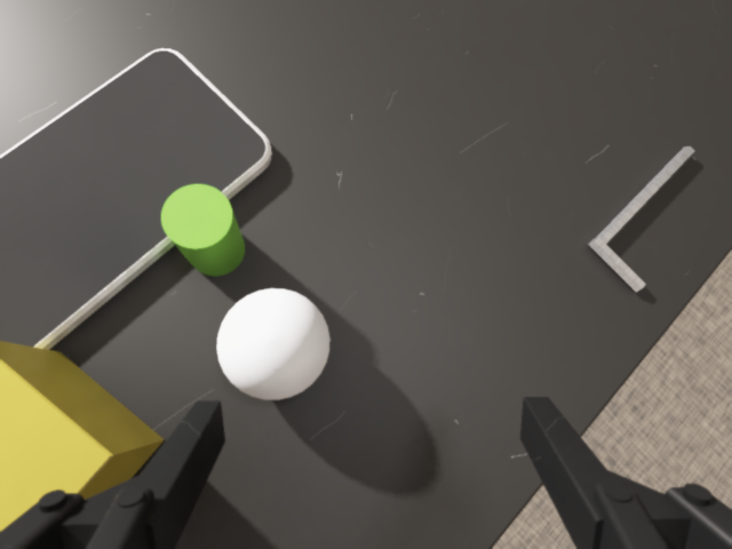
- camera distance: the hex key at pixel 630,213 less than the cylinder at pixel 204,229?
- Nope
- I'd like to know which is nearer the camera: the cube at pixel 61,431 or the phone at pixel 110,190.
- The cube
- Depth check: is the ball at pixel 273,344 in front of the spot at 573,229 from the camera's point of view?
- Yep
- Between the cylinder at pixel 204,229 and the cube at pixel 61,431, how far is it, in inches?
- 2.9 in
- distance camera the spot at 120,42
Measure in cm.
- 22.2 cm
